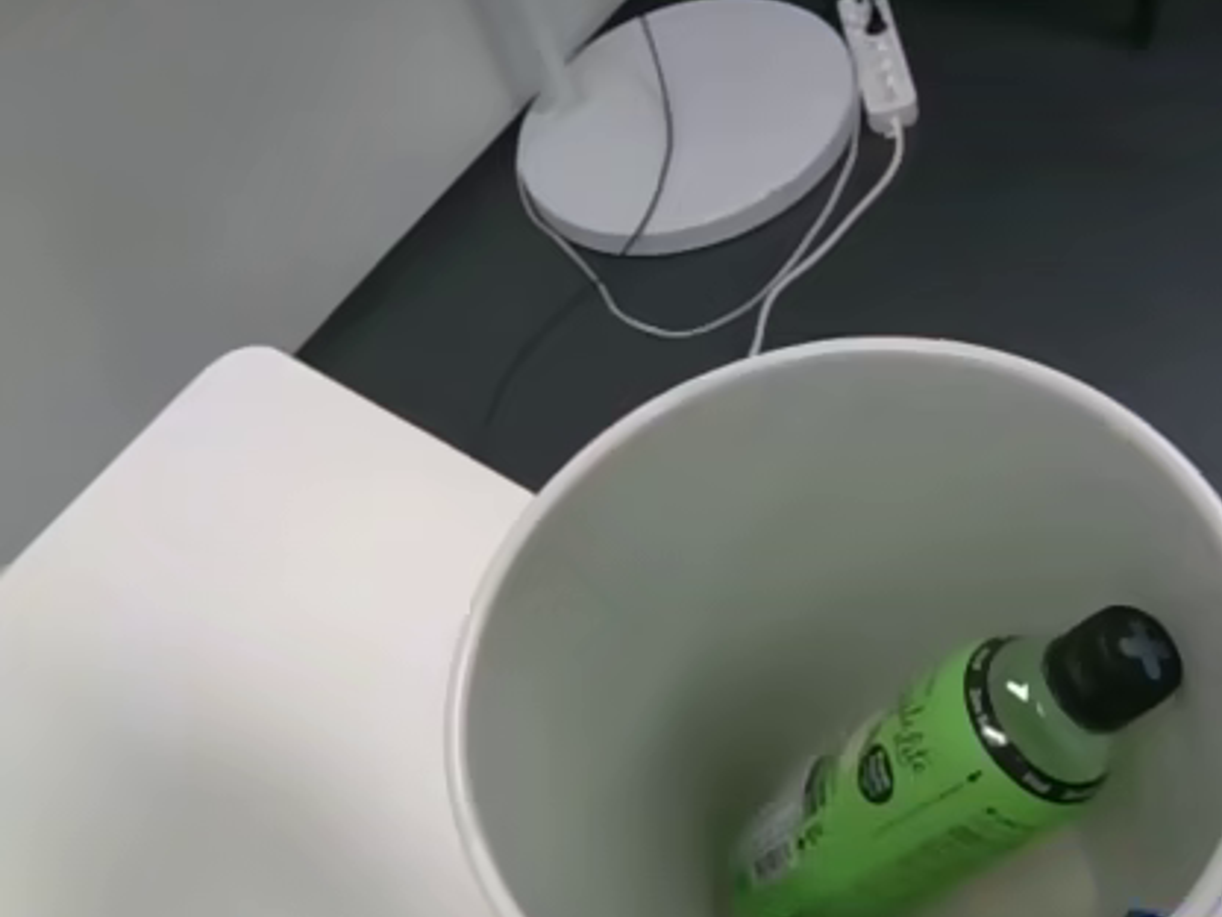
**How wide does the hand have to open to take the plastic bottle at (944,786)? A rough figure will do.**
about 6 centimetres

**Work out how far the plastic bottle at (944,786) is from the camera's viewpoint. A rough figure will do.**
about 34 centimetres

